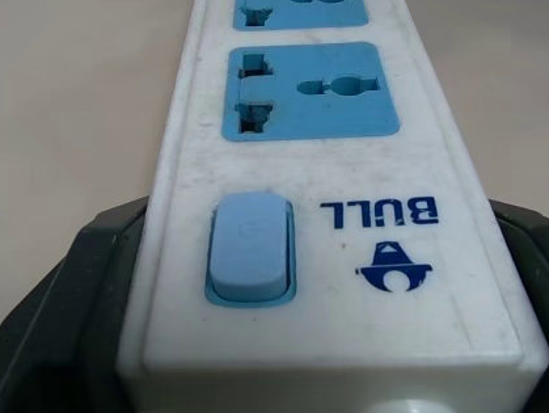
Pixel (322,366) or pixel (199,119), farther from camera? pixel (199,119)
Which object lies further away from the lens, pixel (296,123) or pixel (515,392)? pixel (296,123)
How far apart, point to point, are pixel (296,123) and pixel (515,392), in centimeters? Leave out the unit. 5.3
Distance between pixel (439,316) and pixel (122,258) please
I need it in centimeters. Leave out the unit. 4.4
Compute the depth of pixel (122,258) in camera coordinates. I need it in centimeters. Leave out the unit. 7.5
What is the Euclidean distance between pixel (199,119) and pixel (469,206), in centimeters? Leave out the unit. 4.9
